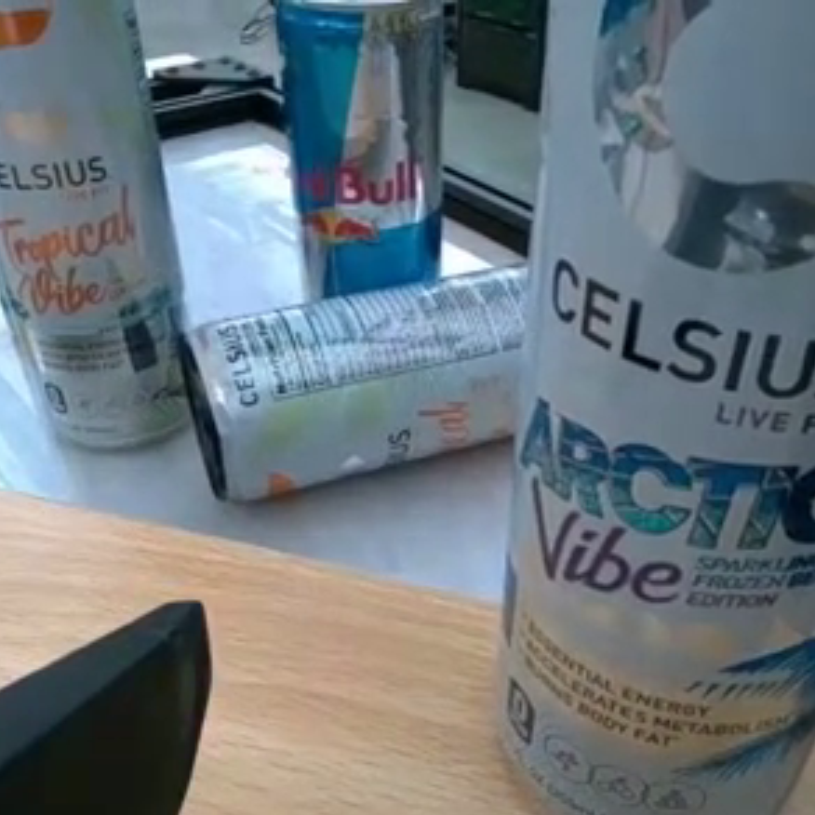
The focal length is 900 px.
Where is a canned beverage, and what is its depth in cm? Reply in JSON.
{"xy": [364, 46], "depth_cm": 26.7}
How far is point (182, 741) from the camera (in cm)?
9.6
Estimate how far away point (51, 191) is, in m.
0.256
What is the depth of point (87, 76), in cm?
24.3
